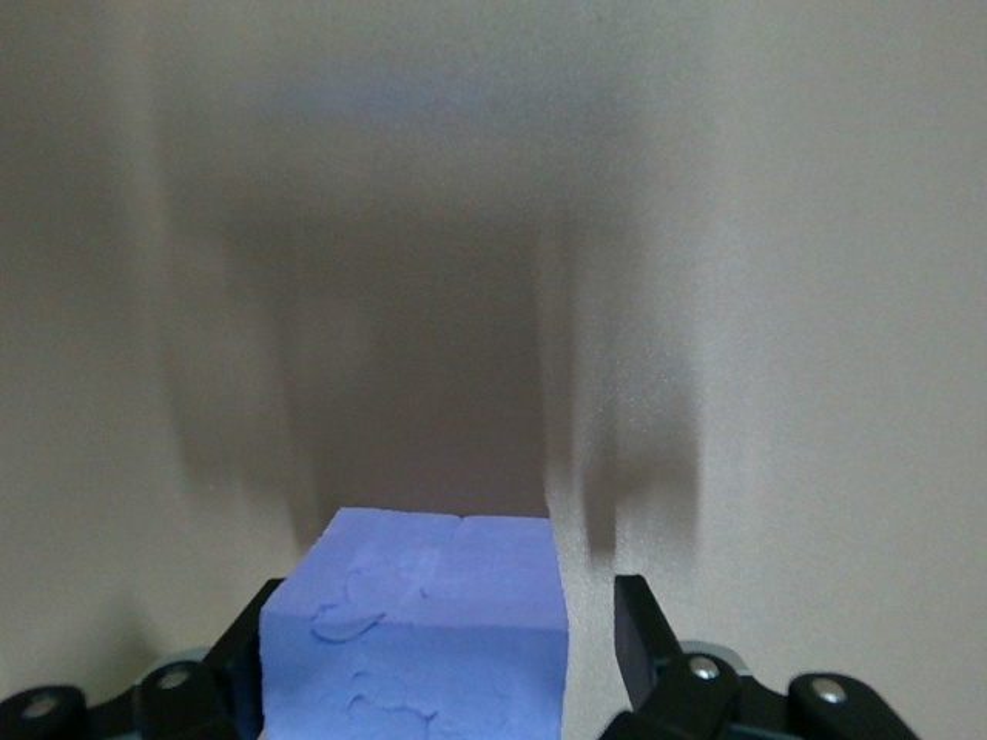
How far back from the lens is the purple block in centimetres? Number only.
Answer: 11.3
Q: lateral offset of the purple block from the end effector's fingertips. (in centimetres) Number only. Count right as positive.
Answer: -0.5
